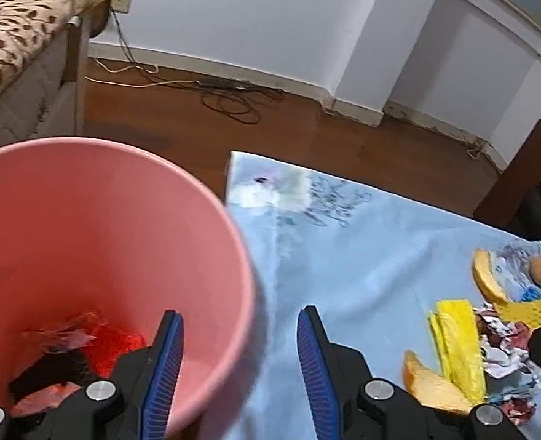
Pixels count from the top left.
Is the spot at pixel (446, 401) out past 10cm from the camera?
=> yes
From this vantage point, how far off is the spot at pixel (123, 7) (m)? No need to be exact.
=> Roughly 1.36m from the viewpoint.
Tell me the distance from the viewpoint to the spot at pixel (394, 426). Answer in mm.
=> The depth is 67mm.
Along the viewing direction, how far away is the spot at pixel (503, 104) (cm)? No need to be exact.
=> Estimated at 209cm.
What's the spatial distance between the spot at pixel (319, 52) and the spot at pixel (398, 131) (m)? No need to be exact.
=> Roughly 0.62m.
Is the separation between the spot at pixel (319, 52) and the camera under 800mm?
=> no
